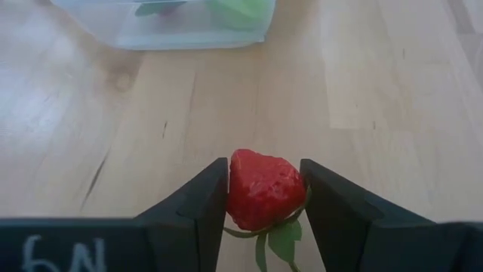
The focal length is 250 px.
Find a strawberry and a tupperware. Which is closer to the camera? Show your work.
Strawberry: pixel (262, 190), depth ≈ 9.3 cm
Tupperware: pixel (114, 31), depth ≈ 18.8 cm
Comparison: 9.3 < 18.8
Closer: strawberry
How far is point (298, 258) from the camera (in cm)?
12.3
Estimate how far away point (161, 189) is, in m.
0.150
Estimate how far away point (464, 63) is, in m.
0.171
